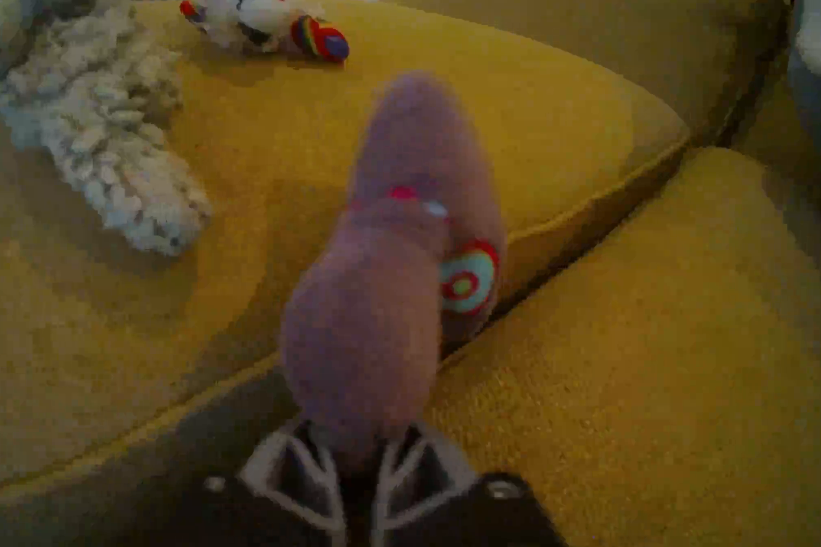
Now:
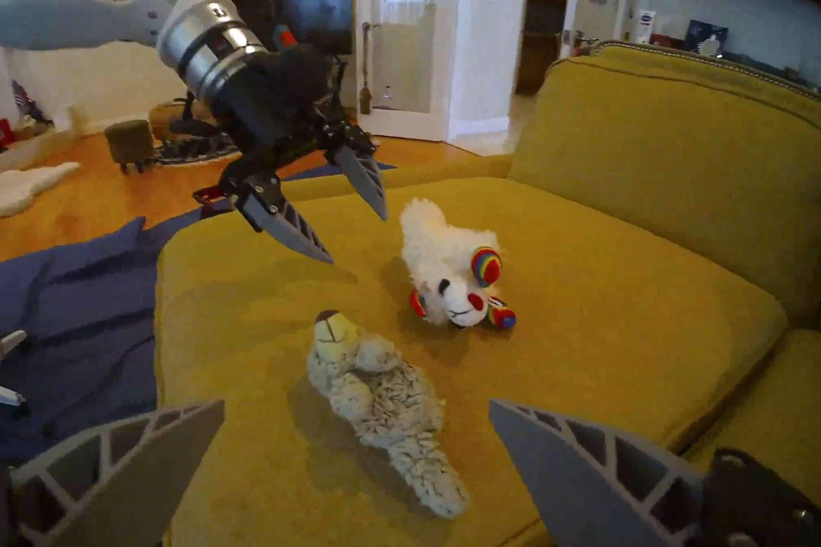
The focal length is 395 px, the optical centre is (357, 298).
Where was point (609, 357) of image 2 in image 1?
[482, 103]
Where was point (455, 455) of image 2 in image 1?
[213, 176]
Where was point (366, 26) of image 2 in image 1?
out of view
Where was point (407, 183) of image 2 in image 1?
hidden
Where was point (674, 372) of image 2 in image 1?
[570, 134]
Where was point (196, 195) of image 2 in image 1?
hidden
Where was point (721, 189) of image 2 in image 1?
[609, 4]
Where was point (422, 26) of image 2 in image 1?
out of view
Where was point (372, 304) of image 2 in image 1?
hidden
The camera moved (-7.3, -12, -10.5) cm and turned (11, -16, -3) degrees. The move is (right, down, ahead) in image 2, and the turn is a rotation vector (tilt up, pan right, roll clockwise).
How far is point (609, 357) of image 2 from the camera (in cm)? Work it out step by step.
Same point in image 1: (482, 103)
Lens distortion: too large to triangulate
Depth by eye ~ 32.2 cm
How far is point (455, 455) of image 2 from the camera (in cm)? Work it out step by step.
Same point in image 1: (213, 176)
Lens distortion: small
Corrected for the turn = (213, 176) rotated by (-11, 16, 3) degrees = (337, 256)
Parallax in y = 256 - 455 = -199 px
Pixels from centre = 256 - 298 = -42 px
Depth = (focal length * move down - pixels from centre * move ahead) / parallax = (395 * (-12) - (-42) * (-10.5)) / (-199) = (-4740 - 441) / (-199) = -5181 / (-199) = 26.0 cm
